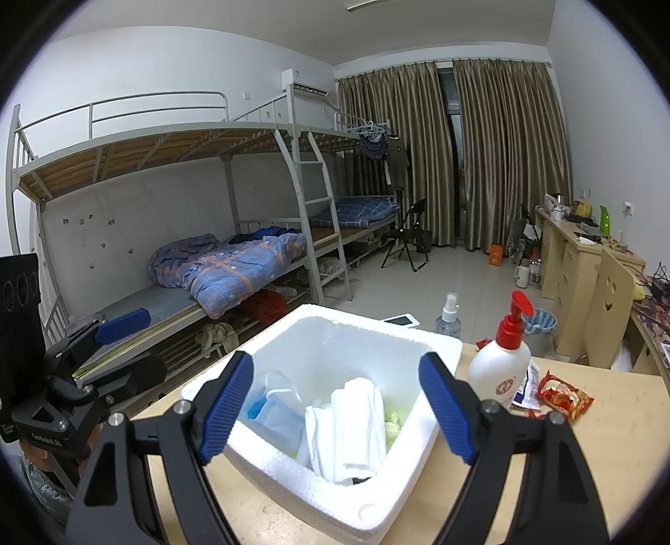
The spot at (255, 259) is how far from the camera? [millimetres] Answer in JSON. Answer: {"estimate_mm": 1476}
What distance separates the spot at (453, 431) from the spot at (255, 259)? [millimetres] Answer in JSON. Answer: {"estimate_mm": 1508}
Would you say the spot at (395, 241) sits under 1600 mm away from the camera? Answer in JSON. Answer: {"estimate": false}
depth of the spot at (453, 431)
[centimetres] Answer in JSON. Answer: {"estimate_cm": 7.5}
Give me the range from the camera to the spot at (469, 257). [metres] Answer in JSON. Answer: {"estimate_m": 2.949}
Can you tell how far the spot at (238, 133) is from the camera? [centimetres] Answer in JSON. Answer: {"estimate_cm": 145.6}
